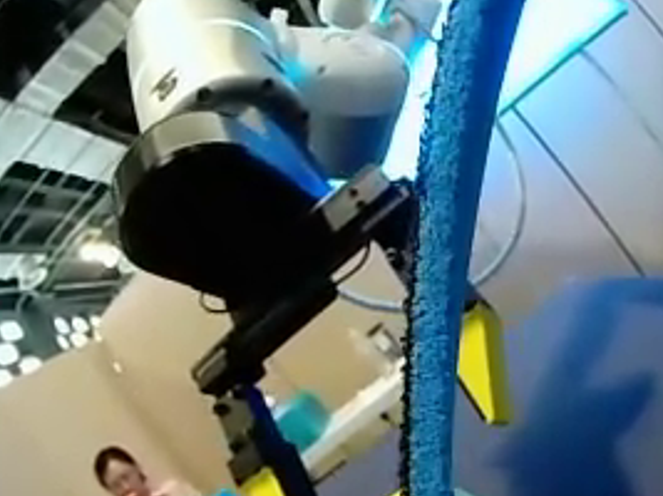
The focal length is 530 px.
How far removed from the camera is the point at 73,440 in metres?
2.266

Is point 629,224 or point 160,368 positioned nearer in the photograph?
point 629,224

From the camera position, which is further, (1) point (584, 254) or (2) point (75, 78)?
(2) point (75, 78)

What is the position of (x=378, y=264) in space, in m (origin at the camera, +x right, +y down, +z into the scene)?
(0.199, 0.068, 2.218)

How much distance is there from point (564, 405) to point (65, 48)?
5.005 meters

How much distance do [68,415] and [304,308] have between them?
2637 mm

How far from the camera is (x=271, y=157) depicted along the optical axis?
0.207 meters

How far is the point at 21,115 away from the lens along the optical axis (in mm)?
4367

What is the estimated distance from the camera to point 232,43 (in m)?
0.289

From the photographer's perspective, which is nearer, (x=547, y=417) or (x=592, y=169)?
(x=547, y=417)

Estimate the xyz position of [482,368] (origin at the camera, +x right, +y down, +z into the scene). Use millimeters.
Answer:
(50, 40, 167)

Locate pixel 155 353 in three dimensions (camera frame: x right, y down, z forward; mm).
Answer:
(-945, 530, 2632)

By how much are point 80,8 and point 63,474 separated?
3814 millimetres

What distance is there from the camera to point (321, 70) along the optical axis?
14.01 inches

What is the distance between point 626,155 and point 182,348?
7.465 feet

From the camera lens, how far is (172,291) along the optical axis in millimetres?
2586

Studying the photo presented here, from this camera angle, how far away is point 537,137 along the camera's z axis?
202.3cm

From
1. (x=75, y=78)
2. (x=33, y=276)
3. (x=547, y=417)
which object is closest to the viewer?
(x=547, y=417)

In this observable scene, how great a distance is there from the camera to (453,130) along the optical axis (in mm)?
63

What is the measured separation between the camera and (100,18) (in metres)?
4.162

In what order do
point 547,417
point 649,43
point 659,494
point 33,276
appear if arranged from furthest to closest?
point 33,276, point 649,43, point 547,417, point 659,494

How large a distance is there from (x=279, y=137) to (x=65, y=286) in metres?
7.726

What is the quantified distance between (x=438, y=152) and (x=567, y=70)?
2268 mm
